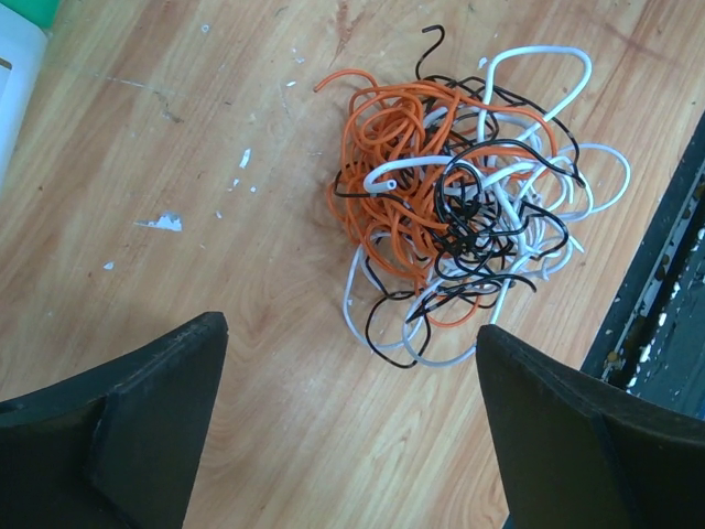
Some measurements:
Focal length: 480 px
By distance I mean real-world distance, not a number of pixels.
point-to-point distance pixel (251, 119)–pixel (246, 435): 13.8cm
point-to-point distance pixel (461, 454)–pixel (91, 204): 20.9cm
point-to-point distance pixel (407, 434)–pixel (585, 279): 13.0cm
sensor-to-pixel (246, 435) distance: 21.1cm
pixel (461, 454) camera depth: 24.5cm
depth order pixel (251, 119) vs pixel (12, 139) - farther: pixel (251, 119)
